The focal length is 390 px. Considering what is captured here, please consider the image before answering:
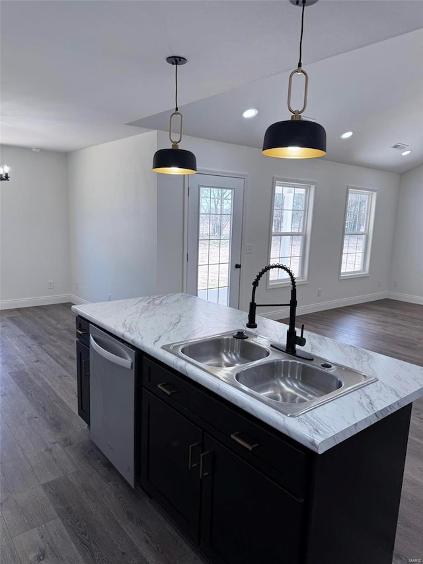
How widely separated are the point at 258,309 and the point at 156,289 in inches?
69.6

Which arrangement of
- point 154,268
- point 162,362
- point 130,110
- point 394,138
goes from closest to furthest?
point 162,362 → point 130,110 → point 154,268 → point 394,138

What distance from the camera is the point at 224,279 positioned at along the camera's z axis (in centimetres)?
518

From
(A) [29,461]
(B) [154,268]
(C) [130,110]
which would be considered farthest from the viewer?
(B) [154,268]

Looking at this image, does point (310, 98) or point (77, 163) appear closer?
point (310, 98)

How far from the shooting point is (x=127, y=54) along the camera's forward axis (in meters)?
2.32

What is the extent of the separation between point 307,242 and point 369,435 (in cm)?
506

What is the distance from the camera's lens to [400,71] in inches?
149

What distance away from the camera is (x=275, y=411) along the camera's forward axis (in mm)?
1247

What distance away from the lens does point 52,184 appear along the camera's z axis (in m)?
6.20

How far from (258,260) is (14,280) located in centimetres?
381

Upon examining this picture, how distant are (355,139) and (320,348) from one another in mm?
4498

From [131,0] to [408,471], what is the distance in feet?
9.88

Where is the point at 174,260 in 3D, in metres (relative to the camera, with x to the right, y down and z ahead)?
(-0.44, -0.25, 4.58)

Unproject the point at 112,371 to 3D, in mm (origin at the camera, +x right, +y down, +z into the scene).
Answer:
(-551, 498, 2154)

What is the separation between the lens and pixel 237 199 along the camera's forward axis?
5.13 m

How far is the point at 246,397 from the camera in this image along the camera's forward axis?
1.34 metres

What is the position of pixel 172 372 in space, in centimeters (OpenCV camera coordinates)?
(-18, 41, 174)

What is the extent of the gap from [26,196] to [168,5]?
16.3ft

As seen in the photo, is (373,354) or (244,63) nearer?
(373,354)

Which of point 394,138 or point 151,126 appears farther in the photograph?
point 394,138

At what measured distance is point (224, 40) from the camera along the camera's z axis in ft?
6.90

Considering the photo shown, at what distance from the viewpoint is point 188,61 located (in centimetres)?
240
